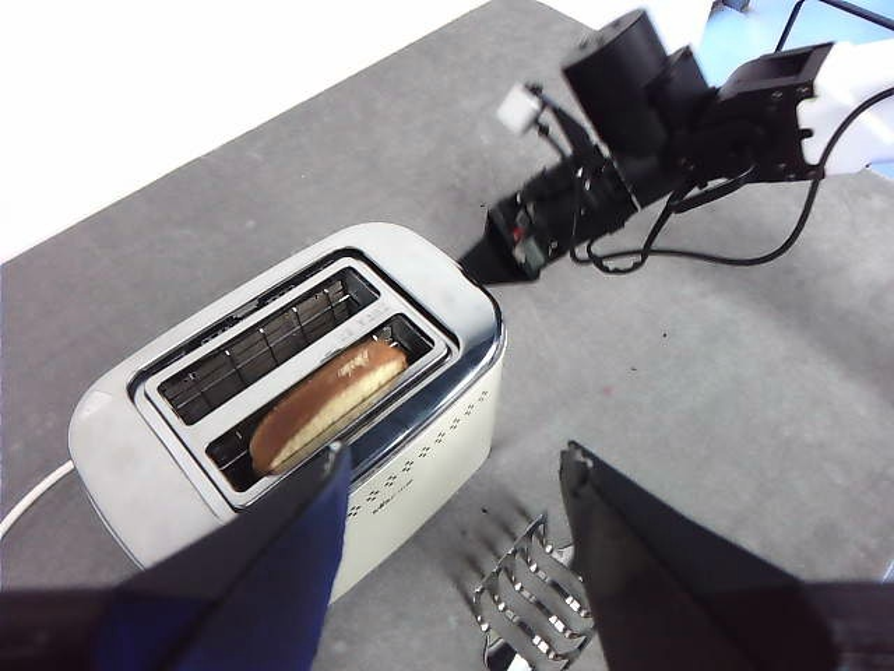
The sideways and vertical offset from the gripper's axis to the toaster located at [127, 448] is 182mm to the left and 109mm down.
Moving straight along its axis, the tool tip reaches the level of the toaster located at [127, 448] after 193mm.
